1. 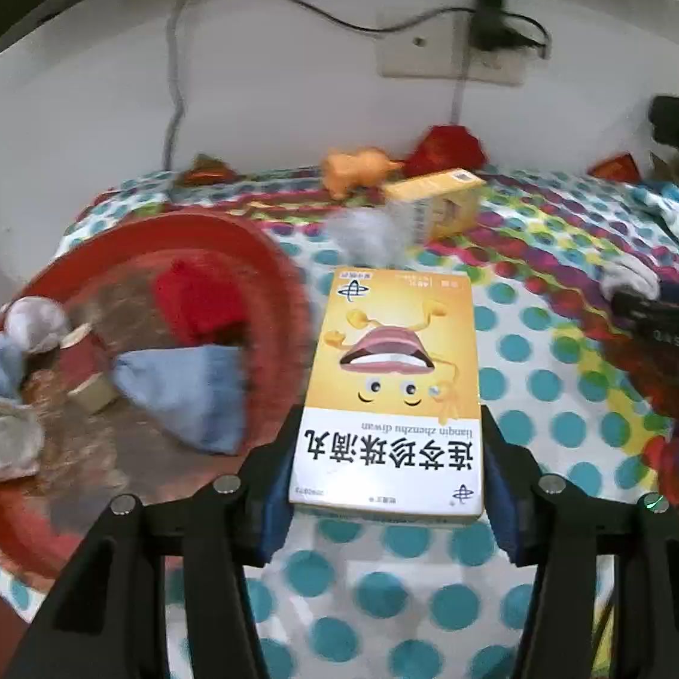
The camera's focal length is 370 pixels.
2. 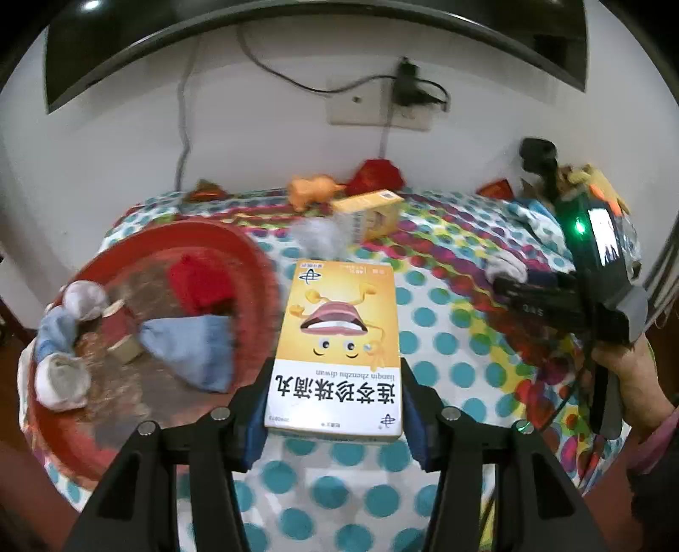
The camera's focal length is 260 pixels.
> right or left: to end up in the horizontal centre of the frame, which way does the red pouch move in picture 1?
Right.
